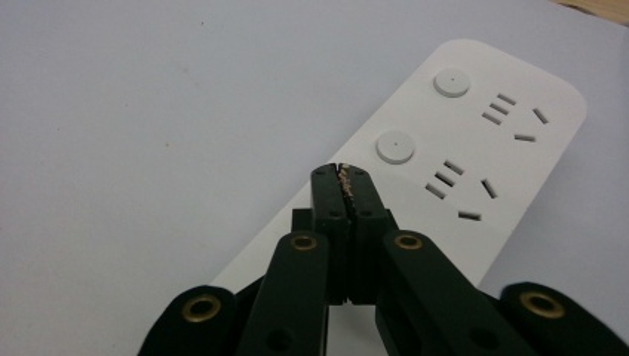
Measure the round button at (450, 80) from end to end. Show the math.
Real size ~ 1.4 cm
Edges: (441, 71), (463, 93)
Size in the image = sqrt((463 - 441)**2 + (93 - 71)**2) = 31 px
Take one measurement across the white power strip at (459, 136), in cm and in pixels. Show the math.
Real size ~ 6.8 cm
Edges: (398, 89), (534, 194)
Size in the image = sqrt((534 - 398)**2 + (194 - 89)**2) = 172 px
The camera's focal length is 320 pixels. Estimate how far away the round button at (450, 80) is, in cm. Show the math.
Depth = focal length * real size / size in the image = 320 * 1.4 / 31 = 14.5 cm
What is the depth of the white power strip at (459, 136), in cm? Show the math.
Depth = focal length * real size / size in the image = 320 * 6.8 / 172 = 12.7 cm
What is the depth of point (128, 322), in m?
0.134
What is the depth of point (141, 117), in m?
0.187
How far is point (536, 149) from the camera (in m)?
0.125
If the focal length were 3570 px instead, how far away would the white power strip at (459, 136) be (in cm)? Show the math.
Depth = focal length * real size / size in the image = 3570 * 6.8 / 172 = 141.1 cm
